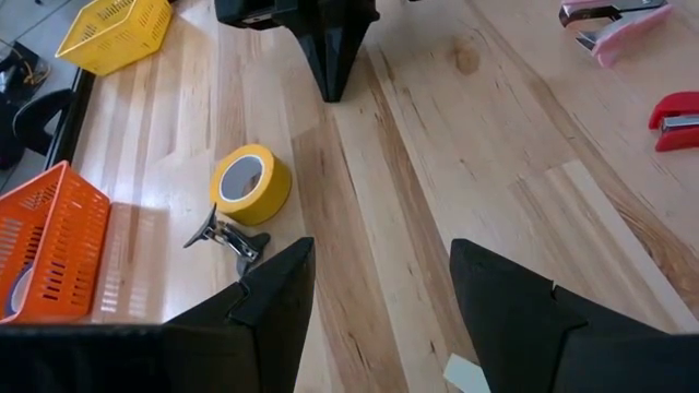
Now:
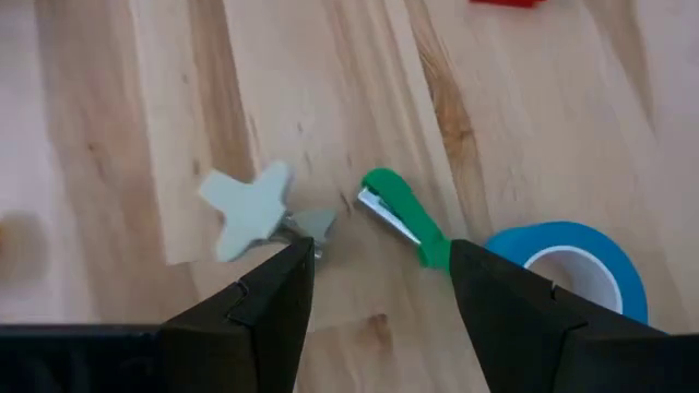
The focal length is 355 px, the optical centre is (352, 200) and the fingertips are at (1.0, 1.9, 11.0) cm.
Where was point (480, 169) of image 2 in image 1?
out of view
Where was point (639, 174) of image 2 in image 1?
out of view
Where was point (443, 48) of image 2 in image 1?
[646, 202]
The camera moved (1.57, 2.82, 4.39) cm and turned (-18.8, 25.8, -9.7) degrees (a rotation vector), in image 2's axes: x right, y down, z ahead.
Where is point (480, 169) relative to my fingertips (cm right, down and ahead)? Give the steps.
In image 1: out of view, so can't triangulate
Depth ≈ 16.7 cm
Right of the camera = (x − centre x) × depth ÷ focal length = (480 − 352) × 16.7 ÷ 355 = 6.0 cm
Down from the camera = (y − centre y) × depth ÷ focal length = (169 − 200) × 16.7 ÷ 355 = -1.5 cm
From the fingertips = (right, down, depth) − fingertips = (6.0, -1.5, 16.7) − (1.0, 1.9, 11.0) = (5.0, -3.4, 5.7) cm
Would closing now pinch that exact spot? no
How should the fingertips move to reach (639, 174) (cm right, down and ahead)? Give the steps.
In image 1: out of view, so can't triangulate
Depth ≈ 17.2 cm
Right of the camera ≈ 14.1 cm
Down from the camera ≈ -1.3 cm
From the fingertips = (right, down, depth) − fingertips = (14.1, -1.3, 17.2) − (1.0, 1.9, 11.0) = (13.1, -3.2, 6.2) cm
Would closing now pinch that exact spot? no
